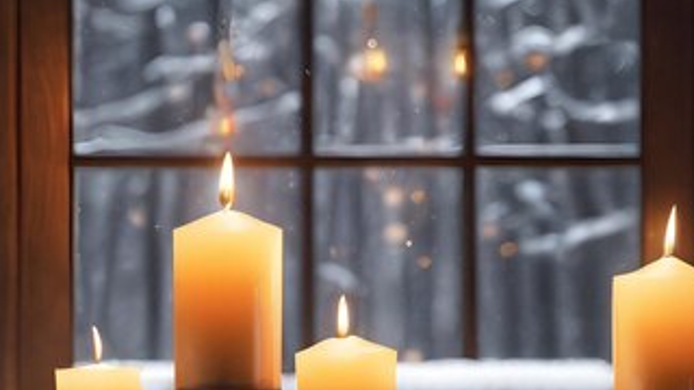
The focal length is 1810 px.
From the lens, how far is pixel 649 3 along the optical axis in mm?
2593

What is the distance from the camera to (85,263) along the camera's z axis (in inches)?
100

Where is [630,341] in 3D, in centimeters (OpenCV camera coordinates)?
(25, 13, 159)

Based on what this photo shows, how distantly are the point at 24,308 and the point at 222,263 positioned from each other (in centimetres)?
94

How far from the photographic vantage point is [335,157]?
2.58m

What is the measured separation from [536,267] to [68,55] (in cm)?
73

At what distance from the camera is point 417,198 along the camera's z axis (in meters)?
2.59

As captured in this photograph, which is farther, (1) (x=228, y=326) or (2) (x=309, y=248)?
(2) (x=309, y=248)

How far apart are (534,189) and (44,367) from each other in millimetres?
740

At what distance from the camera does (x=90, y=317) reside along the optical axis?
2.55m

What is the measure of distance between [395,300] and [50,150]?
21.0 inches

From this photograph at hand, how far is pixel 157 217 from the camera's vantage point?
8.43 feet

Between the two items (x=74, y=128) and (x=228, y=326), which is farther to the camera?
(x=74, y=128)

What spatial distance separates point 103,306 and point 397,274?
423 mm

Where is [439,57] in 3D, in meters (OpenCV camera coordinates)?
(0.13, -0.20, 2.60)

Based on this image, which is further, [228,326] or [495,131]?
[495,131]

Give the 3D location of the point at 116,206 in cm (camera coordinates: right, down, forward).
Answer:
(-33, 2, 256)

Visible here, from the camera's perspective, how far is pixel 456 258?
102 inches

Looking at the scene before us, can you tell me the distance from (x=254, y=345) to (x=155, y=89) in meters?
1.01

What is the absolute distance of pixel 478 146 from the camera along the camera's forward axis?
8.52ft

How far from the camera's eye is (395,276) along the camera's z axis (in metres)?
2.58
